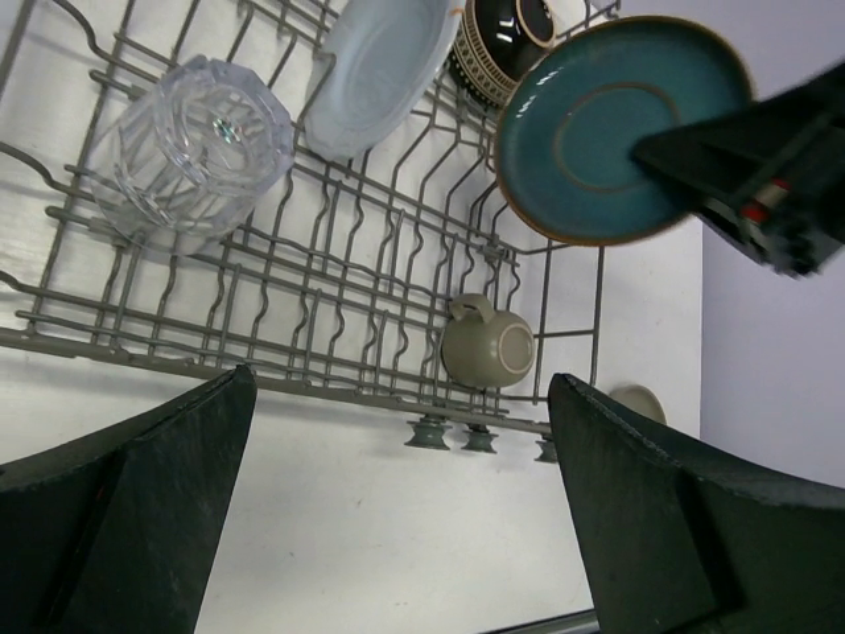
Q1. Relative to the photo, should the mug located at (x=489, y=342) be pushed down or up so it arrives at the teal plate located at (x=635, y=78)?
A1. up

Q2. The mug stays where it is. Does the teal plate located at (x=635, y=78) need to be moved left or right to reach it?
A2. left

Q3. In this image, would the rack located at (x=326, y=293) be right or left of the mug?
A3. left

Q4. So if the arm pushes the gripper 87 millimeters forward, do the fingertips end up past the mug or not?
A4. nope

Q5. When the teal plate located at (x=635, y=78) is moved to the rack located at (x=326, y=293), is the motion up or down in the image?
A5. down

